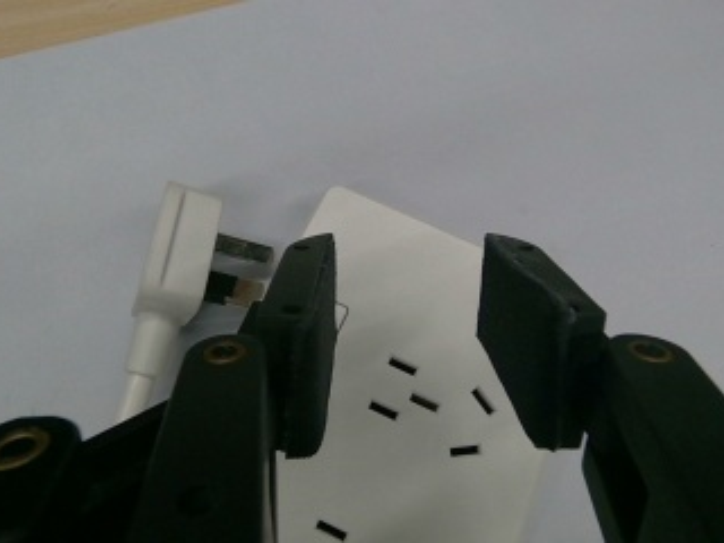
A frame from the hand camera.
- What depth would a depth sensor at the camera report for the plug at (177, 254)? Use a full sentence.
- The plug at (177, 254) appears at a camera distance of 132 mm.
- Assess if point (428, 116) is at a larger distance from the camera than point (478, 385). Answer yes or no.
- Yes.
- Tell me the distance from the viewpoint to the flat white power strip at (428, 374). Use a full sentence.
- The flat white power strip at (428, 374) lies at roughly 133 mm from the camera.
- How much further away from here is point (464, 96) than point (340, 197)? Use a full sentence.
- Depth-wise, point (464, 96) exceeds point (340, 197) by 43 mm.
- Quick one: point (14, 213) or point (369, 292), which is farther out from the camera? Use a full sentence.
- Between point (369, 292) and point (14, 213), the one lying at greater depth is point (14, 213).
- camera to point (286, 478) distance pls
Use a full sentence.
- From the viewpoint of this photo, point (286, 478) is 123 mm away.
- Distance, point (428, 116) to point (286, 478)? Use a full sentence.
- Point (428, 116) and point (286, 478) are 137 mm apart.
